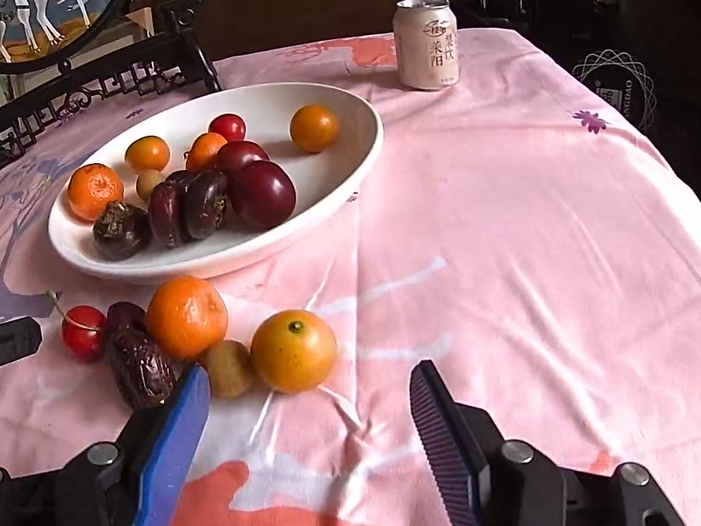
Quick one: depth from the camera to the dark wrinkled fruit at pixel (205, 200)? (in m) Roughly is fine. 0.24
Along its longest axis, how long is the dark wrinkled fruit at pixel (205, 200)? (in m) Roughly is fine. 0.04
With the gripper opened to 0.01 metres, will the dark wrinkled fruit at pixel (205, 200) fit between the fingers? no
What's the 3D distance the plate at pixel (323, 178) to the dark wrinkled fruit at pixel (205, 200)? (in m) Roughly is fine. 0.09
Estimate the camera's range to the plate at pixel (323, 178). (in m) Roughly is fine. 0.29
